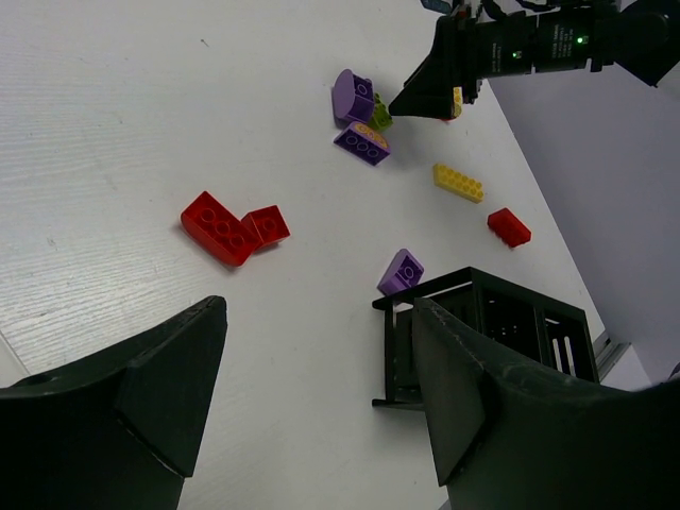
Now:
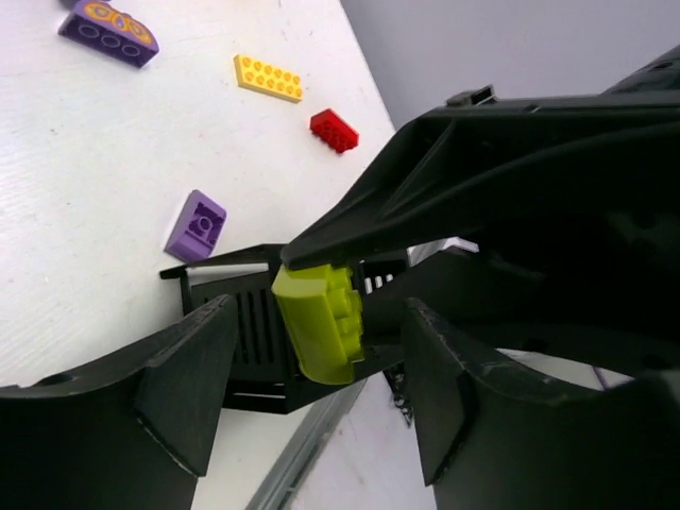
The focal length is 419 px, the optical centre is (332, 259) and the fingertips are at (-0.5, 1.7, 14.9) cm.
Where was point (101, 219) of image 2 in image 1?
[341, 256]
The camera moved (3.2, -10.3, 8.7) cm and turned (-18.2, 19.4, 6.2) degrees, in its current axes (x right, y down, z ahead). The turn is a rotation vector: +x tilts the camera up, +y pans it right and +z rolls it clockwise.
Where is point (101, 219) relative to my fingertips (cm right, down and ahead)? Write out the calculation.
In image 1: (341, 256)
Lens distortion: small
Without the rotation = (341, 256) rotated by (18.2, -19.4, -6.2) degrees = (181, 120)
Disparity in y = 120 - 219 = -99 px
Pixels from centre = 120 - 259 = -139 px
Depth = (focal length * move down - pixels from centre * move ahead) / disparity = (419 * (-10.3) - (-139) * 8.7) / (-99) = (-4315.7 - (-1209.3)) / (-99) = -3106.4 / (-99) = 31.4 cm
Right of the camera ~ -17.5 cm
Down from the camera ~ -3.0 cm
Offset = (right, down, depth) - fingertips = (-17.5, -3.0, 31.4) - (-0.5, 1.7, 14.9) = (-17.0, -4.7, 16.5) cm
Between the fingers? no
